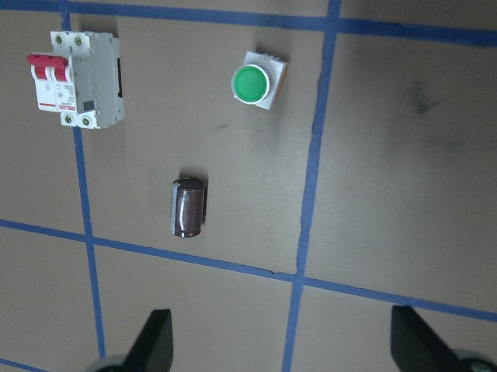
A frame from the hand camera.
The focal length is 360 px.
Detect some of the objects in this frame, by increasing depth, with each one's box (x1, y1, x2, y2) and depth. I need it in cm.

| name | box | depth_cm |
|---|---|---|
| green push button | [232, 65, 269, 103] | 24.6 |
| white circuit breaker | [27, 31, 123, 129] | 27.7 |
| dark metal cylinder | [171, 178, 205, 238] | 33.3 |

